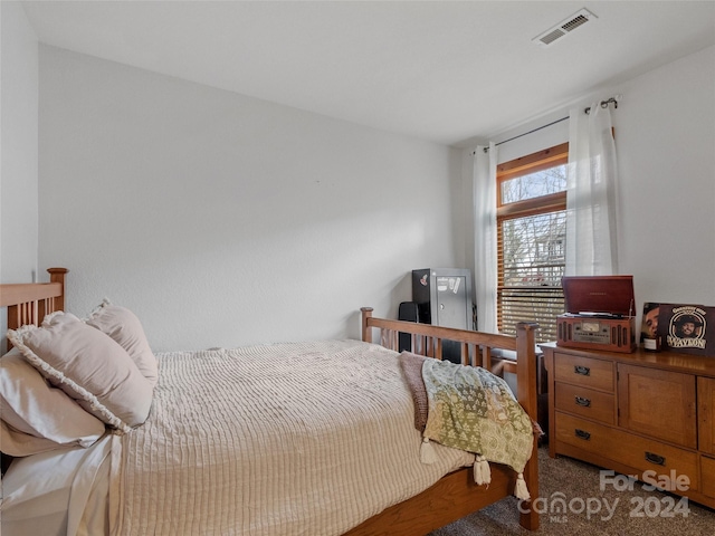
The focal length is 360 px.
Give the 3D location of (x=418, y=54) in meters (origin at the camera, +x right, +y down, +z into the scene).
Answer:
(0.36, -1.25, 2.12)

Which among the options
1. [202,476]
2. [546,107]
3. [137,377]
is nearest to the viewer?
[202,476]

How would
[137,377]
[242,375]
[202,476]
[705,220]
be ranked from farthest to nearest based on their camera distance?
[705,220]
[242,375]
[137,377]
[202,476]

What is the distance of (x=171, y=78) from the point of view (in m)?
2.34

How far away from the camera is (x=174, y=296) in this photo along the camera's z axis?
229 cm

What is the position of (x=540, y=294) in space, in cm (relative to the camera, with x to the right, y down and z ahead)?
(149, 21, 296)

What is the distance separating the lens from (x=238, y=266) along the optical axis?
251cm

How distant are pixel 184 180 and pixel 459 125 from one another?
2.25 meters

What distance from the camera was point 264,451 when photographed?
3.47 ft

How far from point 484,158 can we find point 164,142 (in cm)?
259

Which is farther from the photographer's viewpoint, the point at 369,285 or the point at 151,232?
the point at 369,285

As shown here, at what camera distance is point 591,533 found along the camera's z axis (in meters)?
1.51

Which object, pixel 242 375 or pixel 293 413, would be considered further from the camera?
pixel 242 375

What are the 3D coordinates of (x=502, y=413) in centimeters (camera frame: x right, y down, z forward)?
(58, 58, 146)

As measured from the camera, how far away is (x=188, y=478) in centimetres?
95

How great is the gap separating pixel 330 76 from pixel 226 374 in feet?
6.23

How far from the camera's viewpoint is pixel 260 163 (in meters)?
2.62

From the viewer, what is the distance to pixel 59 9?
1755 millimetres

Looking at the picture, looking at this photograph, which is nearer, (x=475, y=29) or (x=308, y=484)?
(x=308, y=484)

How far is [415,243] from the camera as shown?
11.0 ft

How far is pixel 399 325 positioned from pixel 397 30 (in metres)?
1.77

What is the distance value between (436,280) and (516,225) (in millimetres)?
873

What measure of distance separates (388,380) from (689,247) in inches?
77.6
